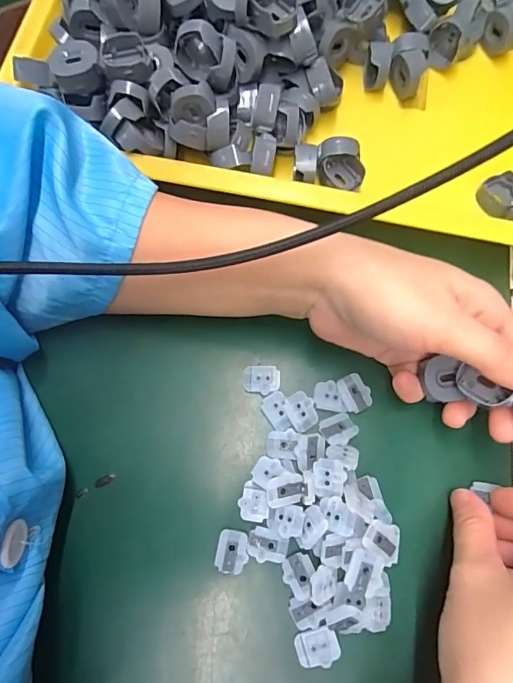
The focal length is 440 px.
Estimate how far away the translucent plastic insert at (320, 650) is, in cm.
22.2
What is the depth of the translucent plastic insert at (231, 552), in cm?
23.4
